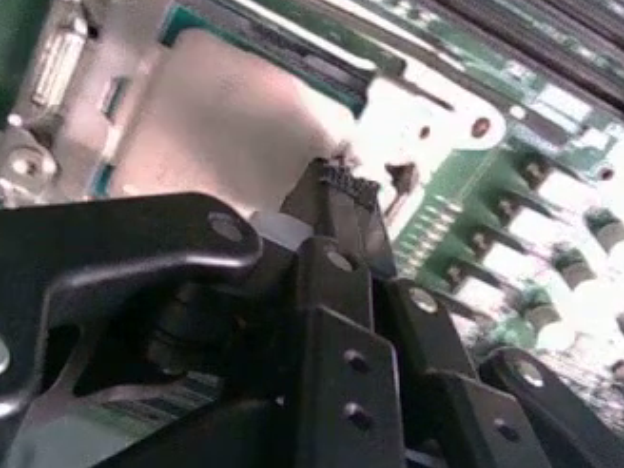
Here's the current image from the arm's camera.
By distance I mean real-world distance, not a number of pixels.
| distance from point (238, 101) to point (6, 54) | 1.9 inches |
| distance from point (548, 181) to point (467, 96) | 1.0 inches |
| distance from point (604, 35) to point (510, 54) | 0.7 inches |
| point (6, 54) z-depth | 6.0 inches |
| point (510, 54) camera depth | 6.1 inches |
